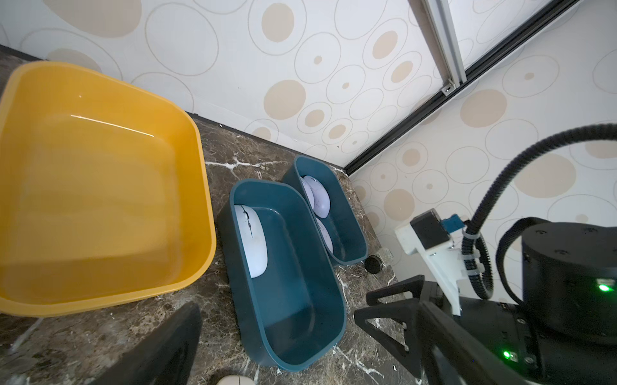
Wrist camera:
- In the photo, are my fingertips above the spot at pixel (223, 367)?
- Yes
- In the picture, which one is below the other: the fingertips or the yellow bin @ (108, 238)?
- The fingertips
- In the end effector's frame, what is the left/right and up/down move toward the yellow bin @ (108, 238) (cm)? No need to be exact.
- 21 centimetres to the left, 6 centimetres down
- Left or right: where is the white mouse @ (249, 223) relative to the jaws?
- Left
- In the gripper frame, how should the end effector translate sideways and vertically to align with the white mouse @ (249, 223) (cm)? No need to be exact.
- 9 centimetres to the left, 11 centimetres down
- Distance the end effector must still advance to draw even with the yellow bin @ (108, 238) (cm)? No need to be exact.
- Around 12 centimetres
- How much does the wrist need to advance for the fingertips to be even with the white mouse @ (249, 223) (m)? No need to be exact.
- Around 0.22 metres
